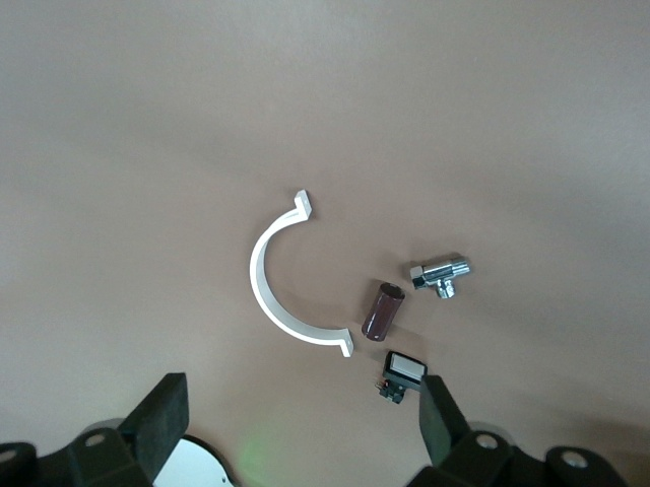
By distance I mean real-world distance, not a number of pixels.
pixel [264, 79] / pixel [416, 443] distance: 48.2 cm
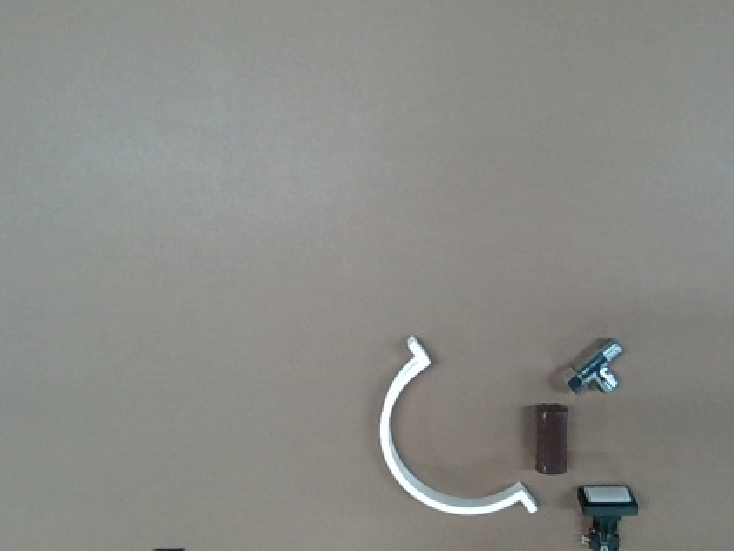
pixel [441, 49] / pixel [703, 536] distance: 52.0 cm
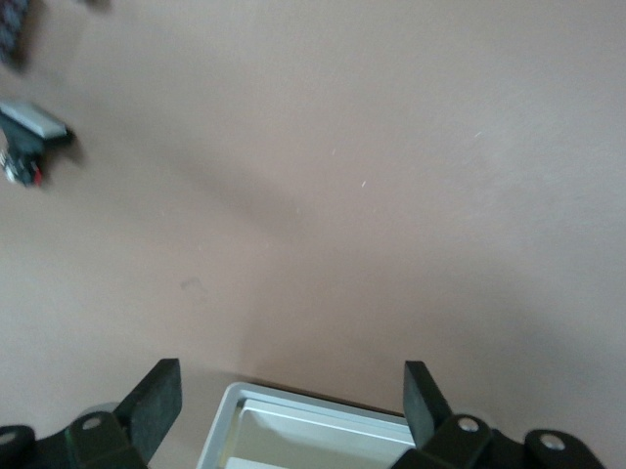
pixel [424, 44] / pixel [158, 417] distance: 28.7 cm
